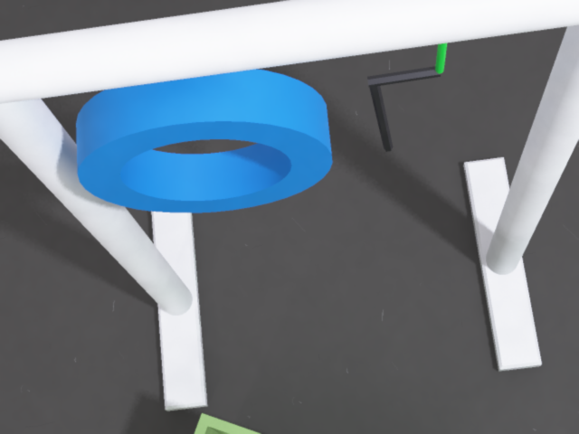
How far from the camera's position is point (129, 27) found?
1.271ft

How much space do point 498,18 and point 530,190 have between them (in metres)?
0.214

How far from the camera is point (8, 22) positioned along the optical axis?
2.851ft

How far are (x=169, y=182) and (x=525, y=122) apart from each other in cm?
39.8

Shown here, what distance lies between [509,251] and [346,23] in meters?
0.353

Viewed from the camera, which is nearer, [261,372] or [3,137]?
[3,137]

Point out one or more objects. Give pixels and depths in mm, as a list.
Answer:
- hex key [378,97]: 454 mm

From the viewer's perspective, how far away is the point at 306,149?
441mm

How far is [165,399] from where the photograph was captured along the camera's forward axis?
75.0 centimetres

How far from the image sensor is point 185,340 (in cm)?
76.1

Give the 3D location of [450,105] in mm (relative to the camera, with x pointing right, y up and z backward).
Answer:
(127, 88, -811)

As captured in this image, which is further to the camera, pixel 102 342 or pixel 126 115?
pixel 102 342

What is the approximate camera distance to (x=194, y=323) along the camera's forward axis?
76.4 centimetres

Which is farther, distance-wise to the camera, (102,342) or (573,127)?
(102,342)

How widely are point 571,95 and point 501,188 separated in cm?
32.5

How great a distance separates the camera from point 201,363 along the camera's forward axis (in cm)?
75.6

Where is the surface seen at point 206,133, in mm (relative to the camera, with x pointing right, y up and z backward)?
(-33, 34, -415)

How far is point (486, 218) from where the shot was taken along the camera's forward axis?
2.521 ft
